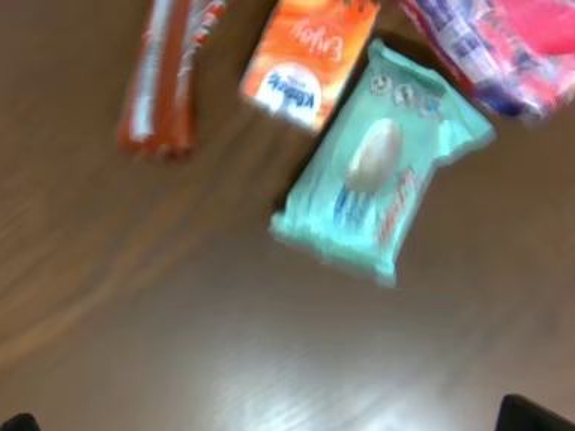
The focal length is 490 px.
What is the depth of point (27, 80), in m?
0.309
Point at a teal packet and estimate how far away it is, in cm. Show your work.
Location: (409, 126)
Endpoints: (335, 260), (439, 77)
Apparent span = √((439 - 335)² + (260 - 77)²) = 210 px
True span ≈ 11.4 cm
Distance from the camera = focal length · true span / apparent span = 490 · 11.4 / 210 = 26.6 cm
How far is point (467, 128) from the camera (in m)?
0.255
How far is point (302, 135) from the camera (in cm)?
30.3
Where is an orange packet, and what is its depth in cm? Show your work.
Location: (319, 29)
Endpoints: (264, 31), (350, 70)
Apparent span = √((350 - 264)² + (70 - 31)²) = 94 px
True span ≈ 5.1 cm
Distance from the camera = focal length · true span / apparent span = 490 · 5.1 / 94 = 26.6 cm
